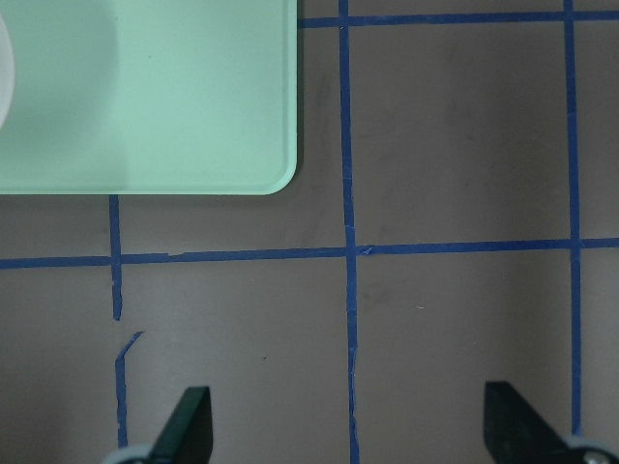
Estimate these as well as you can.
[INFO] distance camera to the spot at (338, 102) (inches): 18.4
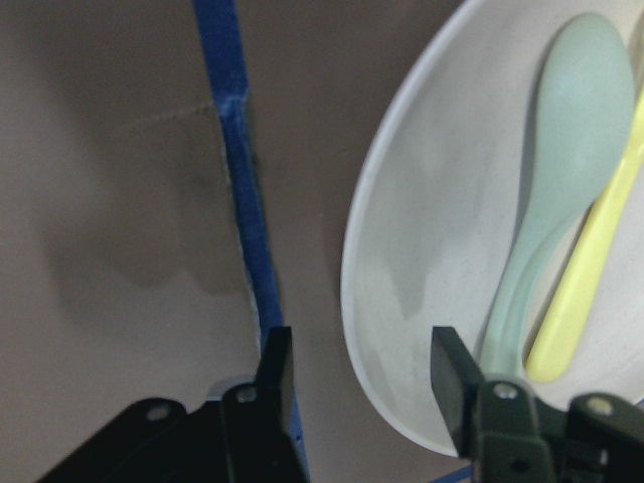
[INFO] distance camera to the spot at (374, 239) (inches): 6.2
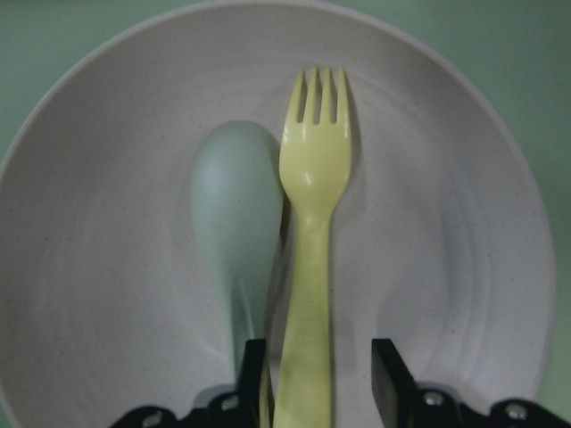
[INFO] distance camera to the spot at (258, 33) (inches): 5.8
